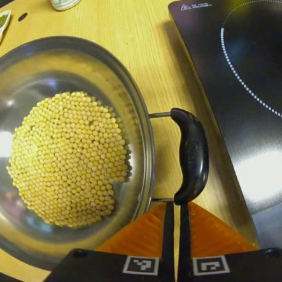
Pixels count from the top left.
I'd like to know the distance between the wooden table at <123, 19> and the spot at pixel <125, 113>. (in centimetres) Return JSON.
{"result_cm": 19.9}
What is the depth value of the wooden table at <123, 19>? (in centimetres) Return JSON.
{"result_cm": 27.3}
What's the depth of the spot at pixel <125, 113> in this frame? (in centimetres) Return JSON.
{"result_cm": 20.6}
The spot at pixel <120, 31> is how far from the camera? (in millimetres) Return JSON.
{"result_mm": 268}
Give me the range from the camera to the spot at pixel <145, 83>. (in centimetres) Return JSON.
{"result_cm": 23.9}
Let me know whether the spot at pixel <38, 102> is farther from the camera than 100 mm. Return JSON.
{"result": true}
